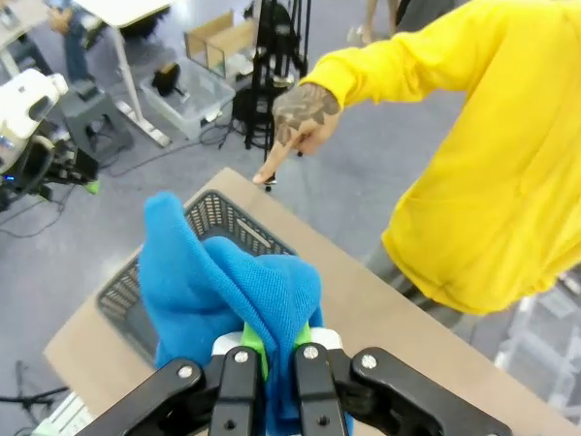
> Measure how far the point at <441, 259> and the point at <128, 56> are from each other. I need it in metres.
2.65 meters
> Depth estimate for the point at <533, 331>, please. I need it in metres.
1.56 meters
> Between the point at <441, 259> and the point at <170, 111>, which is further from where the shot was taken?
the point at <170, 111>
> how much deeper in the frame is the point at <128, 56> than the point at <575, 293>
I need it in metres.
0.67 meters
